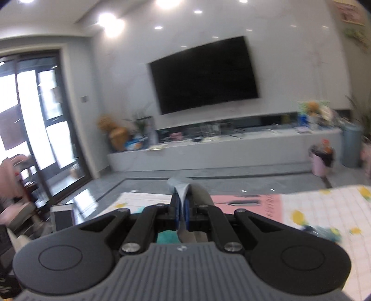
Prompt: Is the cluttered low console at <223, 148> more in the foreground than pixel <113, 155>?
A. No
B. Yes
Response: B

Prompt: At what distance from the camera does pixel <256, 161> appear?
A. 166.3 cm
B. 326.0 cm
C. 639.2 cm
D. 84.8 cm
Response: A

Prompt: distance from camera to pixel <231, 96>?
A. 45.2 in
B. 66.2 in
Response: B

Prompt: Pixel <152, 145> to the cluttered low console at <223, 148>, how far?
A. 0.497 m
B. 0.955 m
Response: B

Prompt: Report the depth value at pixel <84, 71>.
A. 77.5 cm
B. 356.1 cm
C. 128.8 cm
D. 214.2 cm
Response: D

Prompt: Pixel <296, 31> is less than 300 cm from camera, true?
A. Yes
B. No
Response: A

